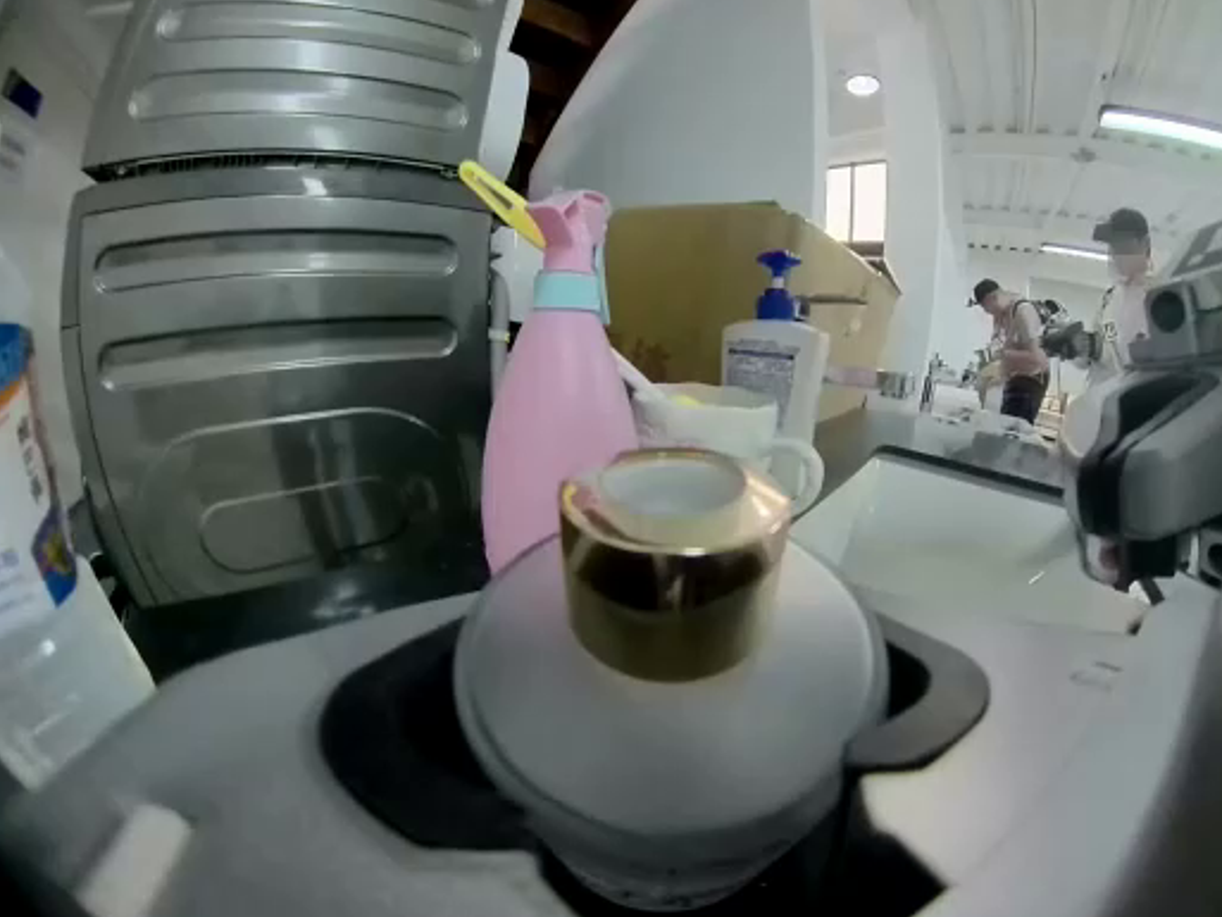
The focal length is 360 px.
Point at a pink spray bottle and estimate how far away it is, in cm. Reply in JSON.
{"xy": [553, 403], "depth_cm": 14.6}
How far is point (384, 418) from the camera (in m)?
0.35
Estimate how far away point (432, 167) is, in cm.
32.3
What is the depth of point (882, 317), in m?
0.64
